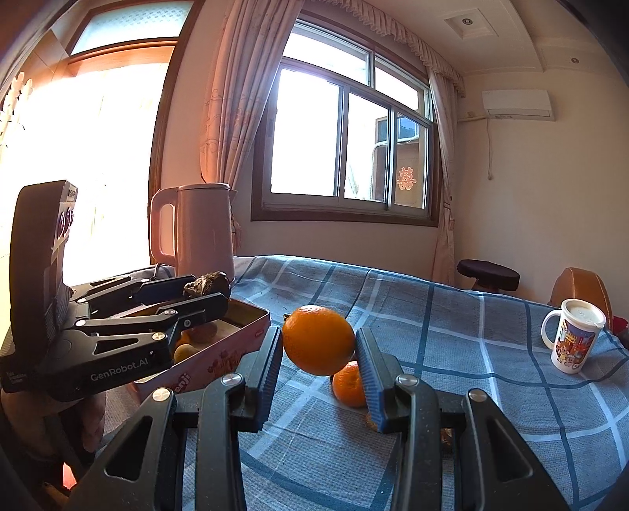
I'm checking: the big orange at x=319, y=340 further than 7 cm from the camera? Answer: Yes.
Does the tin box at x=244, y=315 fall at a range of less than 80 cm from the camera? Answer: Yes.
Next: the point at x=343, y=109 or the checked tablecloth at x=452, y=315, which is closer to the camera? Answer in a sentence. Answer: That would be the checked tablecloth at x=452, y=315.
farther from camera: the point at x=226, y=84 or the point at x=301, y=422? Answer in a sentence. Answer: The point at x=226, y=84 is further.
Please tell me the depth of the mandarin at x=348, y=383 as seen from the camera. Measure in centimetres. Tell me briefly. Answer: 20.7 cm.
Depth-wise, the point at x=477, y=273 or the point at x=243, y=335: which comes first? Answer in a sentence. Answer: The point at x=243, y=335 is in front.
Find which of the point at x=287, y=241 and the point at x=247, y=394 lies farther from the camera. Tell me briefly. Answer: the point at x=287, y=241
